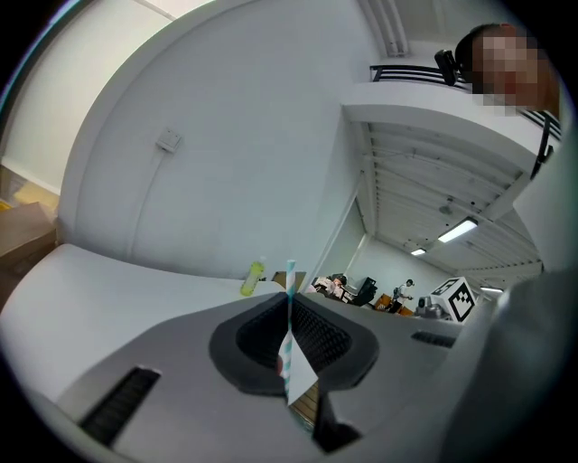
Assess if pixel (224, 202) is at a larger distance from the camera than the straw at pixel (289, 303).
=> Yes.
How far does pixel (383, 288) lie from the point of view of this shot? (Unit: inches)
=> 167.9 in.
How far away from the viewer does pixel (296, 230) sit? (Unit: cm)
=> 114.0 cm.
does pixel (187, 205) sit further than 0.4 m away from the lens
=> Yes.
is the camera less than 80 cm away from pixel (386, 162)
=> No.
